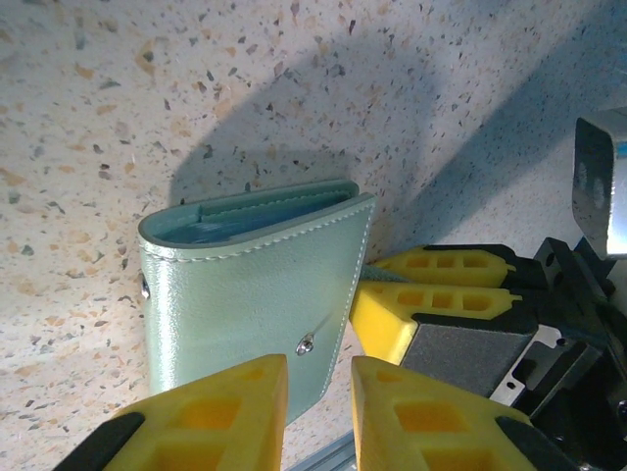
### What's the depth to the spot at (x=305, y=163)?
11.9 cm

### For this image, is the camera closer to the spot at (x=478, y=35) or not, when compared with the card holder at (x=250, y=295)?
no

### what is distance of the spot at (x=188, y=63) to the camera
8.2 cm

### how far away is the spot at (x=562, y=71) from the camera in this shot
21.0 cm

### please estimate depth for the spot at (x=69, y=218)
8.2 cm

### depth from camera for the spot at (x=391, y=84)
12.7 cm

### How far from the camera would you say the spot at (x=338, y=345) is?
15.6 cm

